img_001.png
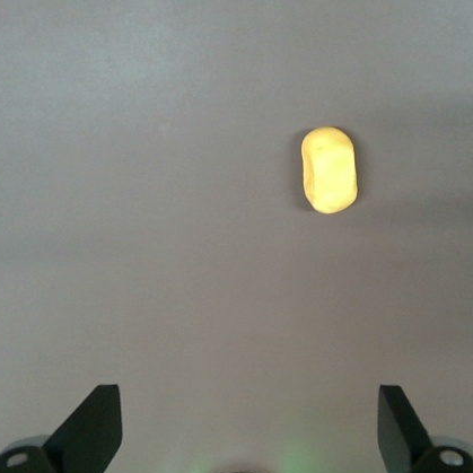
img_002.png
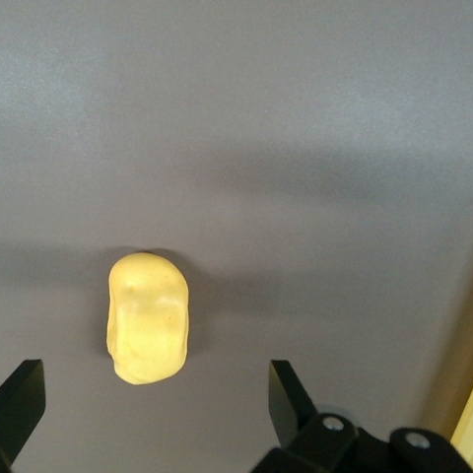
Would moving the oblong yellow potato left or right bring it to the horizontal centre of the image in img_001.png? Left.
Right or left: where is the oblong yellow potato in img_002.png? Left.
